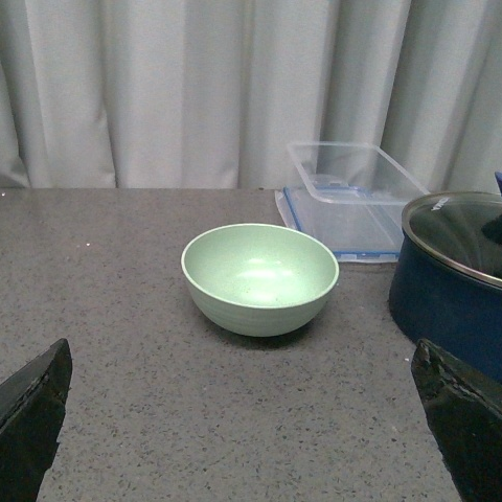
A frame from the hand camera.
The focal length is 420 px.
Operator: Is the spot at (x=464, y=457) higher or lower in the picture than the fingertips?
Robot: Lower
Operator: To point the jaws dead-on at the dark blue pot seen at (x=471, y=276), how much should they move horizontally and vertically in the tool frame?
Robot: Right: 18.4 centimetres, down: 8.9 centimetres
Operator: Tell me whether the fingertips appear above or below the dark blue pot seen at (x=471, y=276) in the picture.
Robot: Below
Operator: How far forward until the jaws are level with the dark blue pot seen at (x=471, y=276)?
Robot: ~17.1 centimetres
